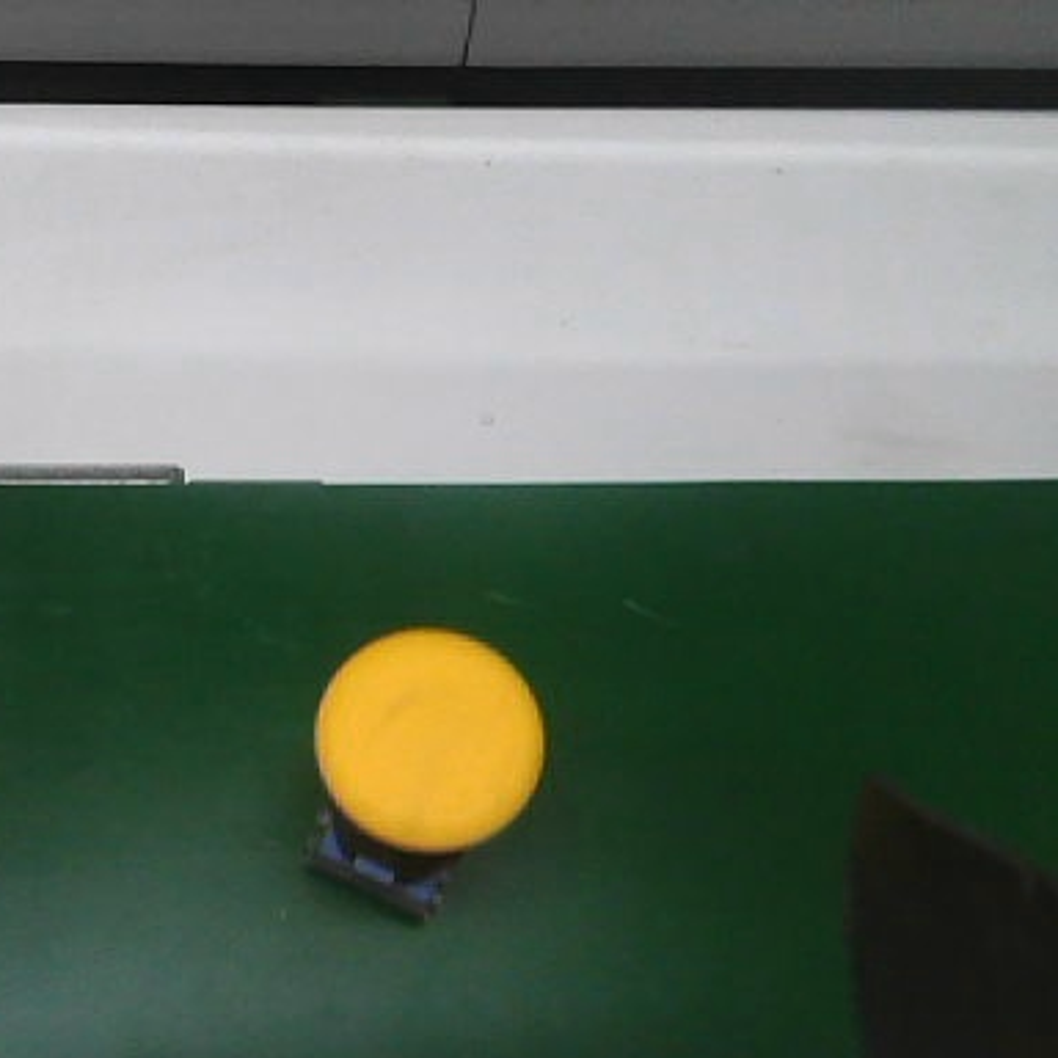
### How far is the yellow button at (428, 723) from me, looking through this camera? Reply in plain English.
Roughly 237 millimetres.

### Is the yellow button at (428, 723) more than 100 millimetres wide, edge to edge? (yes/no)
no

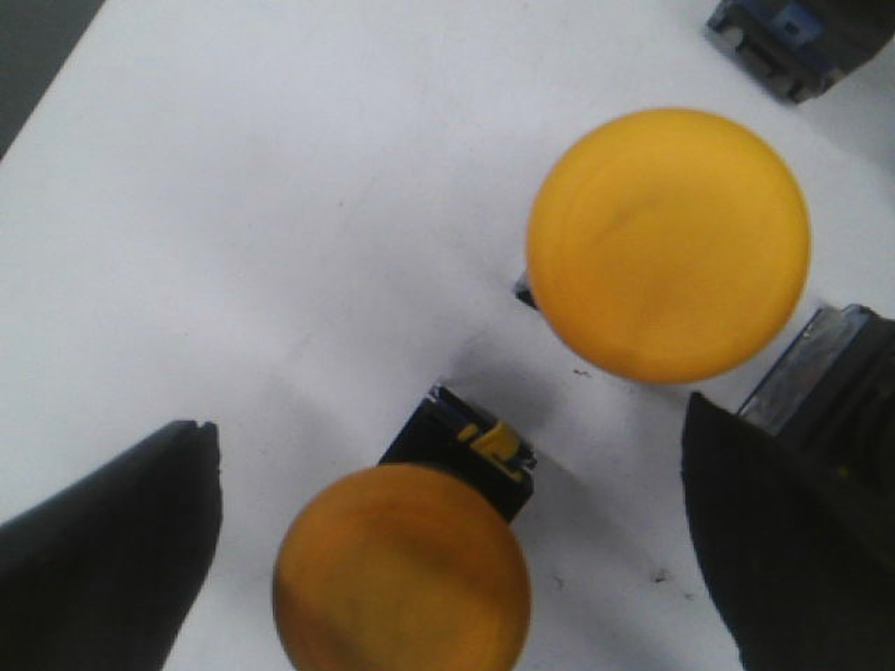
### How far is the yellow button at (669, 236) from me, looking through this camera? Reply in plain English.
Roughly 95 millimetres.

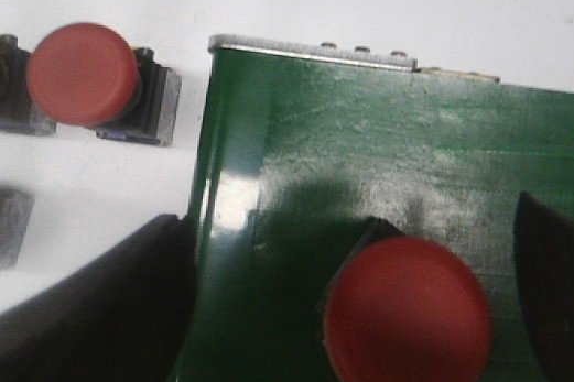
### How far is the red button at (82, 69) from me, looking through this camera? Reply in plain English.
Roughly 199 millimetres.

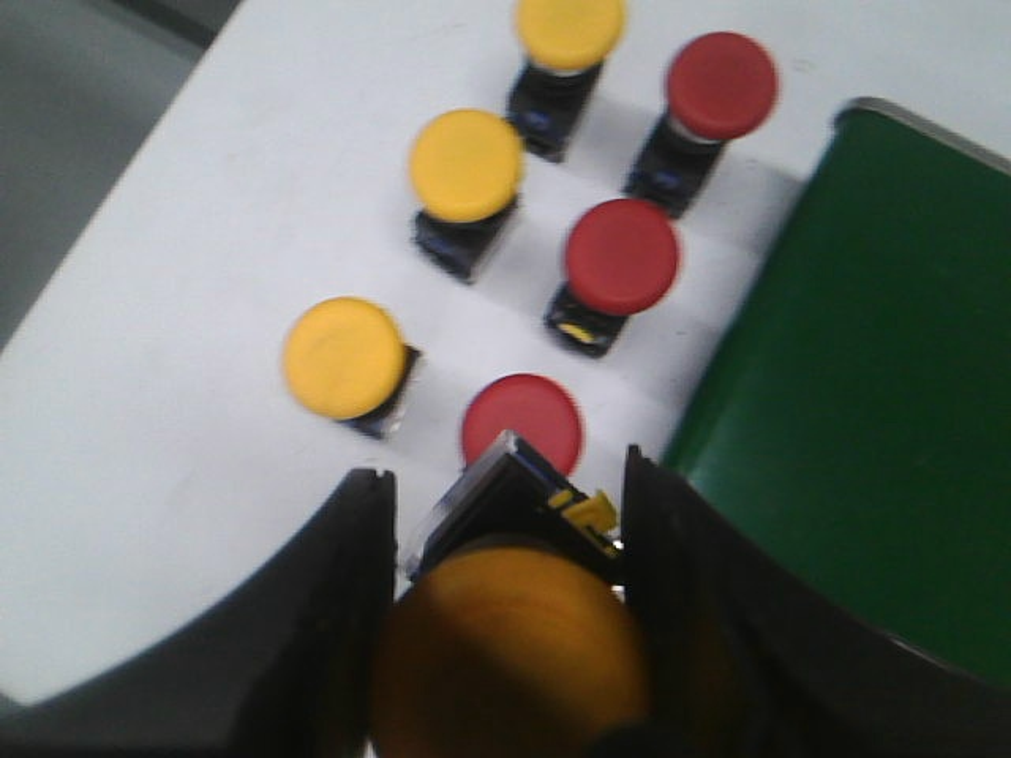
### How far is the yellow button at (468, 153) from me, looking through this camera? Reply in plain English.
Roughly 255 millimetres.

